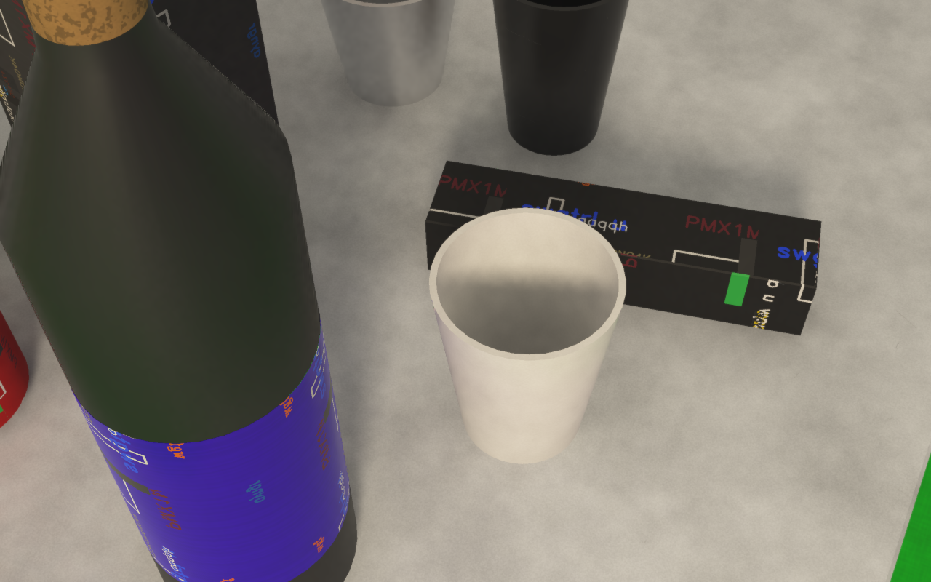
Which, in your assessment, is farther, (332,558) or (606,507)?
(606,507)

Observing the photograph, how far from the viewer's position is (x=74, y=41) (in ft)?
0.97

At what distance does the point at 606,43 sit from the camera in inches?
24.54

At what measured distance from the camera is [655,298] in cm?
60.7

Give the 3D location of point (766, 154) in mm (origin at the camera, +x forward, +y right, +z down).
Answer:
(684, 172, -78)

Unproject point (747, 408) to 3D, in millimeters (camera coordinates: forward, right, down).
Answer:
(577, 136, 57)

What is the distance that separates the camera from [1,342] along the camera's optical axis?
0.55 m

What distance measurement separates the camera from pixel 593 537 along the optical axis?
535 millimetres

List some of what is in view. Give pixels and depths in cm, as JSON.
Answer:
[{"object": "box", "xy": [659, 244], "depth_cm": 59.1}]

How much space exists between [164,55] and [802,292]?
36.4 cm

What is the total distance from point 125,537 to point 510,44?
312 mm

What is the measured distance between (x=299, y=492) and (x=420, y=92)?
332 millimetres

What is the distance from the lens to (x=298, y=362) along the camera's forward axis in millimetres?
395

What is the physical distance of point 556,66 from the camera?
0.62 metres

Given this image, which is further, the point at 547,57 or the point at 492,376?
the point at 547,57

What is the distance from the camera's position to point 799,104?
27.96 inches

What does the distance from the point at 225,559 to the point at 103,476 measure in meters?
0.13

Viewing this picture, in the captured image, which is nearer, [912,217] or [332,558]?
[332,558]
